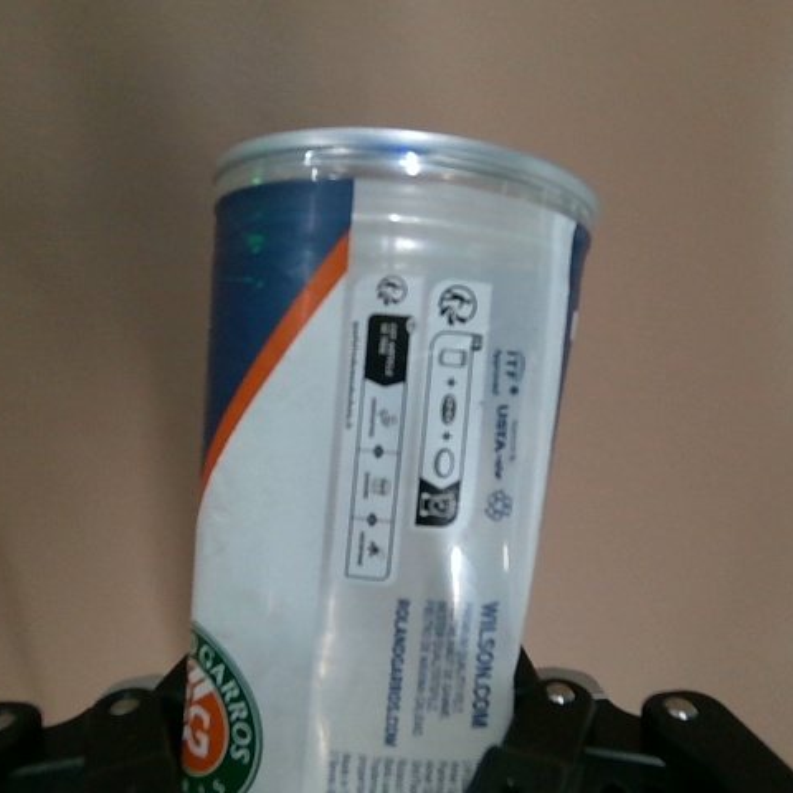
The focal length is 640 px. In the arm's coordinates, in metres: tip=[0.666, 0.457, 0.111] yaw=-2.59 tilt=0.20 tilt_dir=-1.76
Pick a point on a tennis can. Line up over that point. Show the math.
Tennis can: at (387, 496)
Where the gripper would land: (363, 631)
Error right in the image ~ 0.000 m
Error up in the image ~ 0.042 m
Image right, in the arm's axes = (cos(yaw), sin(yaw)) = (cos(-2.59), sin(-2.59)) = (-0.852, -0.524)
Image up, in the arm's axes = (-sin(yaw), cos(yaw)) = (0.524, -0.852)
Move = error right * image right + error up * image up = 0.000 * (-0.852, -0.524) + 0.042 * (0.524, -0.852) = (0.022, -0.036) m
New position = tip + move = (0.666, 0.457) + (0.022, -0.036) = (0.688, 0.421) m
Distance to move = sqrt(0.022**2 + (-0.036)**2) = 0.042 m
Already lined up (within 0.02 m)? 0.042 >= 0.02, so no
